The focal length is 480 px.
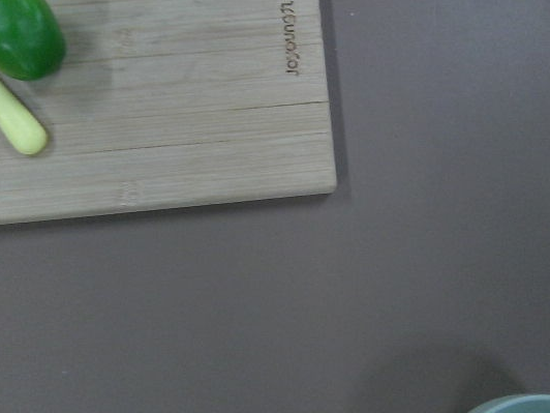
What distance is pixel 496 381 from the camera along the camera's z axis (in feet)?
1.09

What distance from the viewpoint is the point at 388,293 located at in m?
0.34

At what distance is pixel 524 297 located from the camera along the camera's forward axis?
0.34 meters

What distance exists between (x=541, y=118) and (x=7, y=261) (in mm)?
405

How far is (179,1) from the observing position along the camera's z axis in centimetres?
36.2

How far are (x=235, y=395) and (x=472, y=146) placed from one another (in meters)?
0.25

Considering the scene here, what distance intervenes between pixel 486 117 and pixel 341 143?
0.11m

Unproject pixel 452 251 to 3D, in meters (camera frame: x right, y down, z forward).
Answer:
(0.129, 0.032, 0.346)

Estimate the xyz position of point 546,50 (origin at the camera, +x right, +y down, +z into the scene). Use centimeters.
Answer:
(21.2, -12.2, 36.9)

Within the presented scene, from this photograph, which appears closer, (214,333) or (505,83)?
(214,333)

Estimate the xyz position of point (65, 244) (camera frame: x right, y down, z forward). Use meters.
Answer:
(-0.148, 0.027, 0.346)

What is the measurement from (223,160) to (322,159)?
0.229ft

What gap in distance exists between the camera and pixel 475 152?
0.36m

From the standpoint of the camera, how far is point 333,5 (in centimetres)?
37.5

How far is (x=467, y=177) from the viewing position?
13.92 inches

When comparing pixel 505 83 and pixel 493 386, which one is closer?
pixel 493 386

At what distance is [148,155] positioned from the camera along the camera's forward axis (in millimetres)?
343

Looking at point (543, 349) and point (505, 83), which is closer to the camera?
point (543, 349)

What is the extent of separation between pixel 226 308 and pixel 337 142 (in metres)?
0.15

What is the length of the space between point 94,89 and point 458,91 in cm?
26.9

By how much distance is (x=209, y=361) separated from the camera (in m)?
0.33
